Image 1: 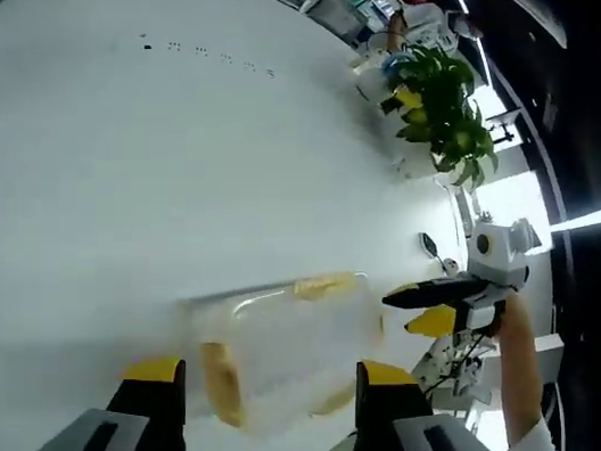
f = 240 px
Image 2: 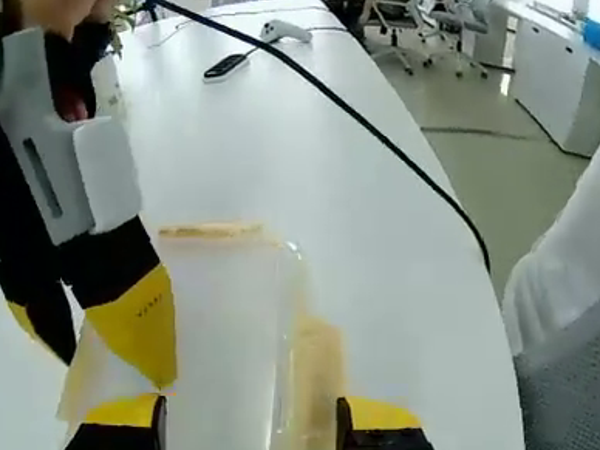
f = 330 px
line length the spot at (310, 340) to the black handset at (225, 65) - 537 millimeters
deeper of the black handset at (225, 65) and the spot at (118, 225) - the black handset at (225, 65)
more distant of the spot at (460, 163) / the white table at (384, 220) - the spot at (460, 163)
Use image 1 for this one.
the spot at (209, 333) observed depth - 181 millimeters
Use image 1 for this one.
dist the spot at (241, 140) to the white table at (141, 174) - 124 millimeters
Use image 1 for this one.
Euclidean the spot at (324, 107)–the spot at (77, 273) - 458 millimeters
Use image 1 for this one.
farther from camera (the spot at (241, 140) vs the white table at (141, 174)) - the spot at (241, 140)
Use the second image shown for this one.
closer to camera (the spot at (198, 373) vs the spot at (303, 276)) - the spot at (198, 373)
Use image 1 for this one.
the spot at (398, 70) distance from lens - 537 millimeters
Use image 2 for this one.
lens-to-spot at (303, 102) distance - 435 millimeters
